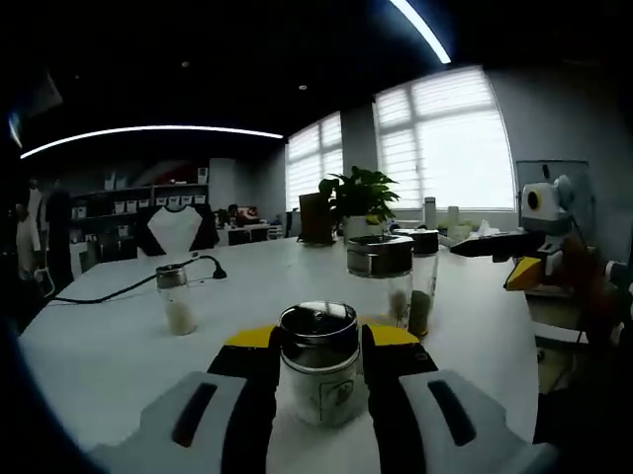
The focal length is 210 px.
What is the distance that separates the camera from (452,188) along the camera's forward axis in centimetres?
191.2

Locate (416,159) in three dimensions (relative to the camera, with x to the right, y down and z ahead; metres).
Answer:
(1.117, -0.898, 2.199)

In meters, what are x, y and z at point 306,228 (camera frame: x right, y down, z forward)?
(-0.087, -0.031, 1.055)

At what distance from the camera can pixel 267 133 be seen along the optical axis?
3678 mm

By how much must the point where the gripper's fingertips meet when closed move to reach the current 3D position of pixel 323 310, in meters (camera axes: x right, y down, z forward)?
(0.003, -0.006, -0.007)

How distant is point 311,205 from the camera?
3.346 feet

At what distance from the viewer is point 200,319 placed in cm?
25.2

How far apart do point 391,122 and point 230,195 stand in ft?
12.898

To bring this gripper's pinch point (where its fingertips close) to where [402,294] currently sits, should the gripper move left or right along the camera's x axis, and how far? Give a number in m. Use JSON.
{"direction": "right", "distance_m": 0.062}

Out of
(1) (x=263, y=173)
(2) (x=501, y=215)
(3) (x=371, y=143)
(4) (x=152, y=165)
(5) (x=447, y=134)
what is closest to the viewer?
(2) (x=501, y=215)

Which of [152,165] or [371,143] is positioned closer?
[371,143]

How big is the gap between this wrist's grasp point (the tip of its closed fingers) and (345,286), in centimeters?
28.0

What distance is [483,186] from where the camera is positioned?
1.633 metres

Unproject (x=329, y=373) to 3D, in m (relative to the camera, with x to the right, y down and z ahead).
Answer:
(0.003, 0.073, 0.092)

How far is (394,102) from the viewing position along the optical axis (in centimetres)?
228.6

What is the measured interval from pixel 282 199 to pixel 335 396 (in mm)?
4491

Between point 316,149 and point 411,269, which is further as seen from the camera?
point 316,149

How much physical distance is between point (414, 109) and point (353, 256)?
2.737m

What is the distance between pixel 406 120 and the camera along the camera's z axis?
2.209 metres

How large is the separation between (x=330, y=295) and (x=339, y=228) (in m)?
0.830

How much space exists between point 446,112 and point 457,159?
0.601 metres

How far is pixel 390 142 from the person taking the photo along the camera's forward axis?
96.46 inches

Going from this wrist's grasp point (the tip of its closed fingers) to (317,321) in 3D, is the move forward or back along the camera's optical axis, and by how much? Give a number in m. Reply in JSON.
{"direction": "back", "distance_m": 0.019}

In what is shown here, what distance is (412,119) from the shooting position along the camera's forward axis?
2.141 metres

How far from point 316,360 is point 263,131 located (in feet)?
13.828

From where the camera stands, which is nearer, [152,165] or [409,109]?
[409,109]

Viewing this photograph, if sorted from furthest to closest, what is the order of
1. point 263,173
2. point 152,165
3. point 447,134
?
point 263,173
point 152,165
point 447,134
